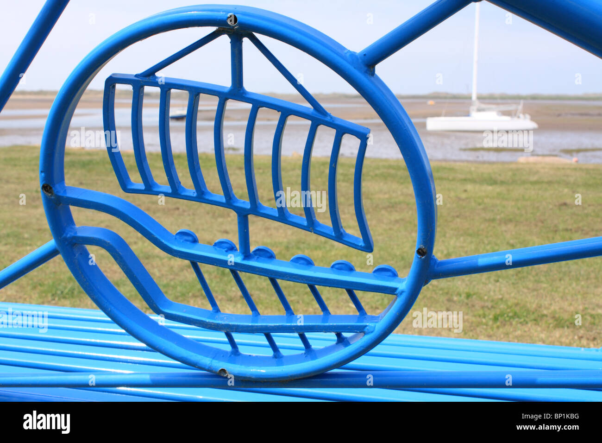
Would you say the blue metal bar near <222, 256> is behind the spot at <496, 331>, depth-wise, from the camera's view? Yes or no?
no
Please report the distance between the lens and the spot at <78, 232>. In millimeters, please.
roughly 939 mm
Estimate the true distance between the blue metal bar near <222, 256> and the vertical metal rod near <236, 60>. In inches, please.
roughly 8.2 in
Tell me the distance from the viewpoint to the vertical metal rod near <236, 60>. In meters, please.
roughly 0.921 m
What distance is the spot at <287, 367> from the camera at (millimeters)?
roughly 936 mm
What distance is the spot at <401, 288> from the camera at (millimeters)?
roughly 926 mm
